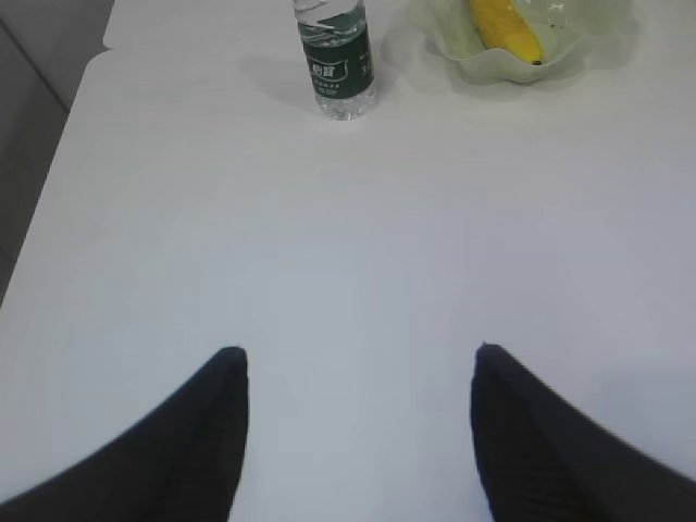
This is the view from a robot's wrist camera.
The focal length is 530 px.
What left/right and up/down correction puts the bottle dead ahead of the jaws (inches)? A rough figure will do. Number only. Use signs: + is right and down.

[-1, -3]

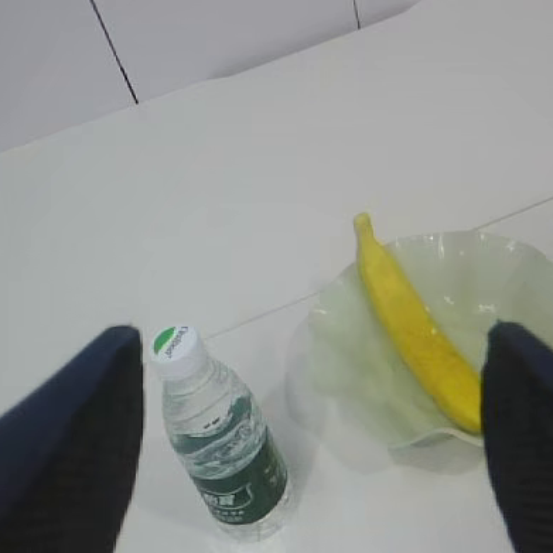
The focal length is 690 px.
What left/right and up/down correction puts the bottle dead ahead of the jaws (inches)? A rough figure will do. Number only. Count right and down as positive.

[-2, +8]

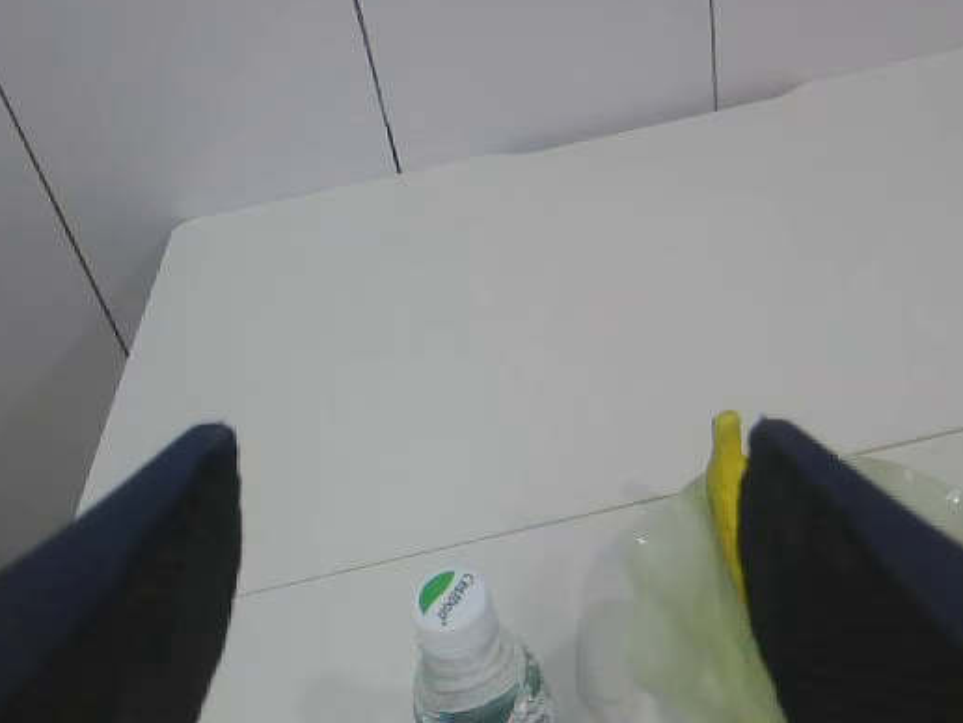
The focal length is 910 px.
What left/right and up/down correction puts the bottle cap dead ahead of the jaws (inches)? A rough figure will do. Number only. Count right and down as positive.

[+0, +7]

